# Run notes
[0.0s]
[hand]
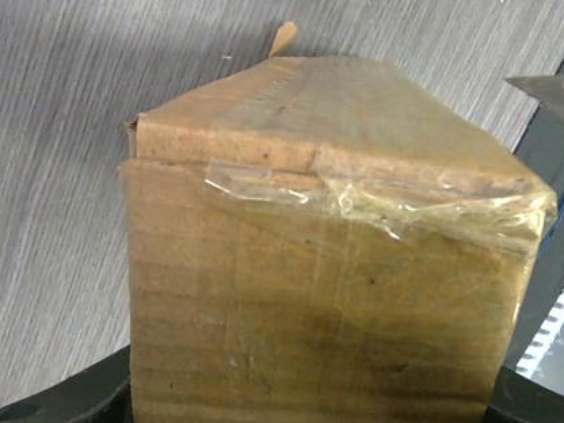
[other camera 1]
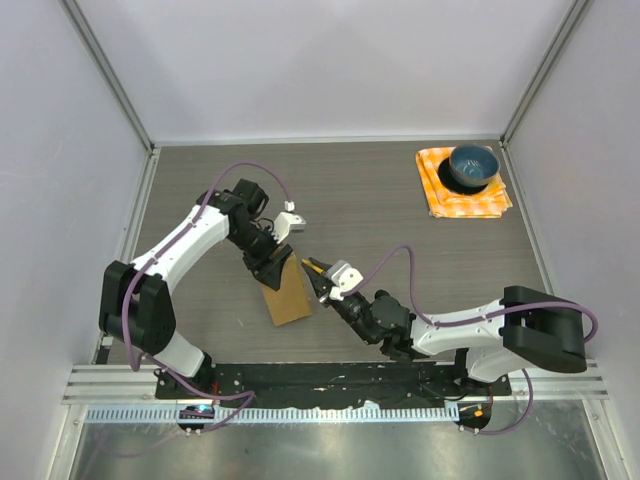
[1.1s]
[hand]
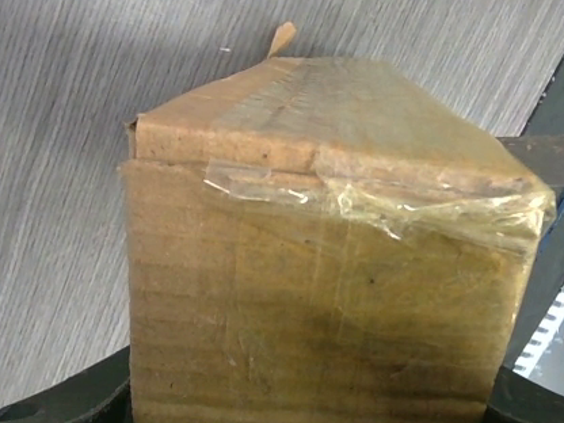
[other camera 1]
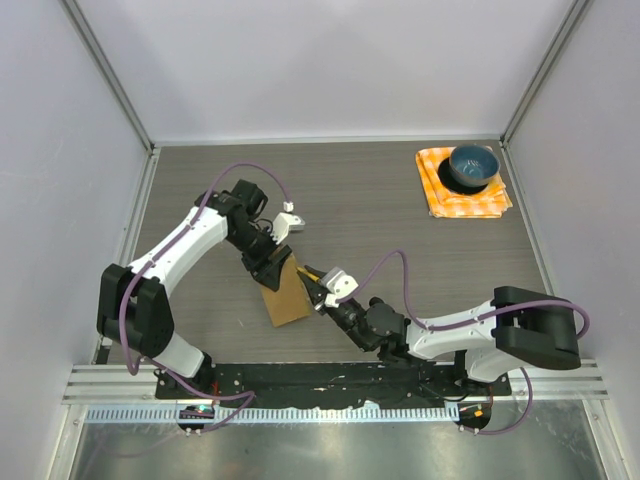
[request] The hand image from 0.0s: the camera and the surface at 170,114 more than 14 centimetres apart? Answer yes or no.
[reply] No.
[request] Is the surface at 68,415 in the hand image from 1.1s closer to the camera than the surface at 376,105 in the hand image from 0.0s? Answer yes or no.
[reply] Yes.
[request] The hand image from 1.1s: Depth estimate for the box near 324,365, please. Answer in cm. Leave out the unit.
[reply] 7.3
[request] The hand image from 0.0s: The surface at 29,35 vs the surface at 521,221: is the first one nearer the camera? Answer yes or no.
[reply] No.
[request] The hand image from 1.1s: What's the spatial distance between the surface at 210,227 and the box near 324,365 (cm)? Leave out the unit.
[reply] 2.5
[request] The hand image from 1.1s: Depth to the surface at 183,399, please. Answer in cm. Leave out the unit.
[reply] 7.5
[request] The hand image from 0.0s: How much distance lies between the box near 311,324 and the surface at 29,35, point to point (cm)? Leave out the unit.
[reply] 17.7
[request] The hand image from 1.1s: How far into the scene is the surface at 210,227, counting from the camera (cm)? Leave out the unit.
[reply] 6.7
